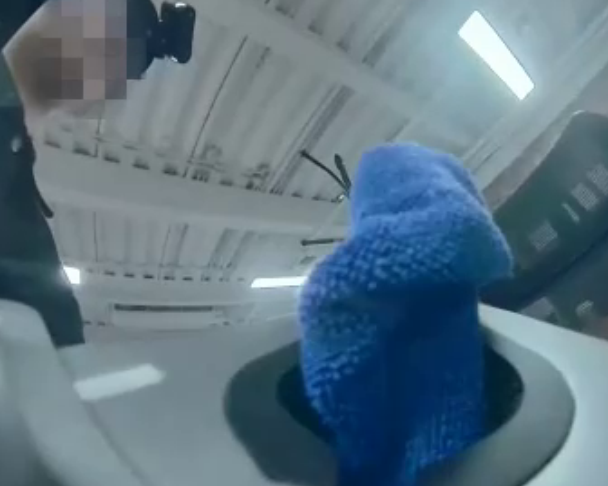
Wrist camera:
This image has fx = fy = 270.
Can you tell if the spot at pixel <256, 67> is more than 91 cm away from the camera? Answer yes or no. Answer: yes
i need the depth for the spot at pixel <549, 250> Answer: ~27.7 cm
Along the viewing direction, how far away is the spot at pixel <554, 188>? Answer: ~26.0 cm
